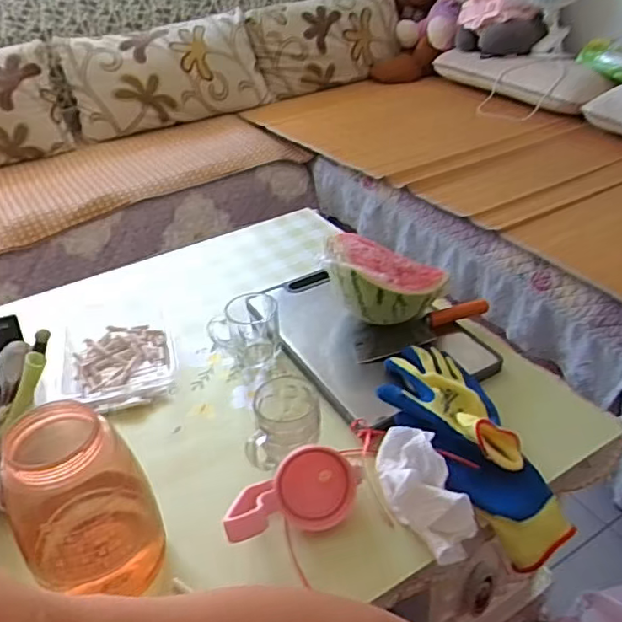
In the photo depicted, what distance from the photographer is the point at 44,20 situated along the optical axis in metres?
1.929

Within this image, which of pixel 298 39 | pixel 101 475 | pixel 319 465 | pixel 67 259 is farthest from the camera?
pixel 298 39

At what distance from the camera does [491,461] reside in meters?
0.660

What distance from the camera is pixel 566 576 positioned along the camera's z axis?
1.333 m

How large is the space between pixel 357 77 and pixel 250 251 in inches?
55.67

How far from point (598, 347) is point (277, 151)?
40.75 inches

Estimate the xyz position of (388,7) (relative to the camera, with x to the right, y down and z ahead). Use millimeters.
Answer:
(300, -1183, 2301)

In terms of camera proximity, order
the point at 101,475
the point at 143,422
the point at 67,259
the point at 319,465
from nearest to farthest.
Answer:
the point at 101,475
the point at 319,465
the point at 143,422
the point at 67,259

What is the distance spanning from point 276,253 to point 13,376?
54.5 centimetres

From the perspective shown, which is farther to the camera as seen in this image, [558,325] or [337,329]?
[558,325]

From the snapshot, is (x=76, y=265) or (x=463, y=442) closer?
(x=463, y=442)

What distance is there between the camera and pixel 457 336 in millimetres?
878

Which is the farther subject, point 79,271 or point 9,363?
point 79,271

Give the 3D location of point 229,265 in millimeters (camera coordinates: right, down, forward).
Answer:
(-151, -86, 1101)

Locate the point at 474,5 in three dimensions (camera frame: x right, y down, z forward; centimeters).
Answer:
(57.1, -106.4, 205.8)

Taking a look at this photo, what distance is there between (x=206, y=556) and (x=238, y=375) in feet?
0.910

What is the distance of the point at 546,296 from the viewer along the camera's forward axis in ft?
4.015

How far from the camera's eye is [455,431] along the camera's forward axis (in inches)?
27.29

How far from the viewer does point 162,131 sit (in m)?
1.972

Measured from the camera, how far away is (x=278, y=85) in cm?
209.9

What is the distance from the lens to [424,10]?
7.712ft

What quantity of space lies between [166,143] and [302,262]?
100.0 centimetres

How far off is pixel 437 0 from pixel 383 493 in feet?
7.195
